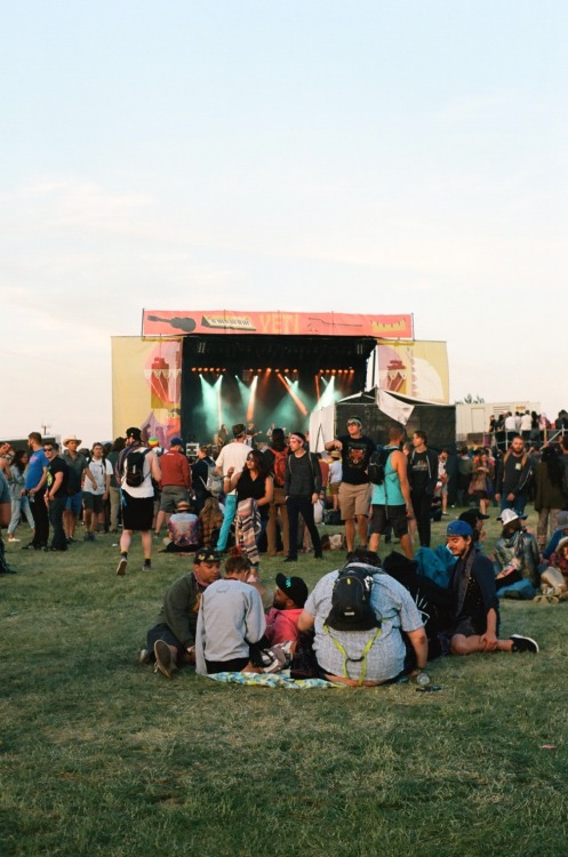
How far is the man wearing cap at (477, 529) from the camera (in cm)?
952.3
